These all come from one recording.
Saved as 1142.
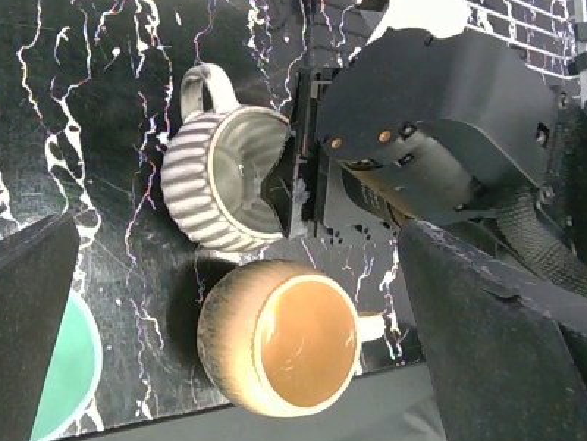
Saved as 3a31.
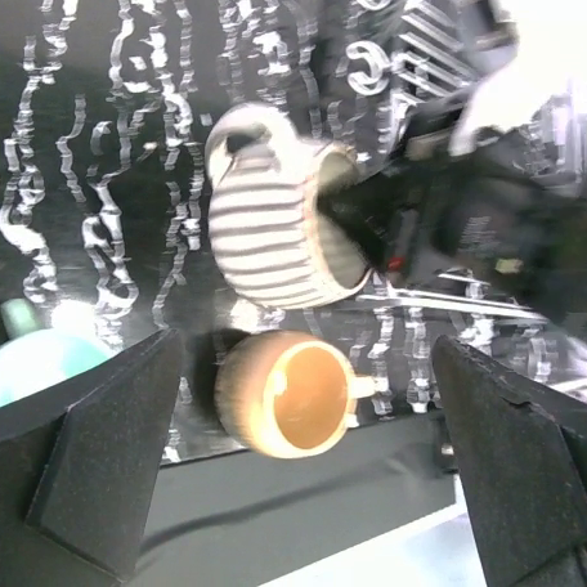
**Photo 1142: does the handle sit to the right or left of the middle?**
Left.

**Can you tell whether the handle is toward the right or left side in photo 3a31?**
Left.

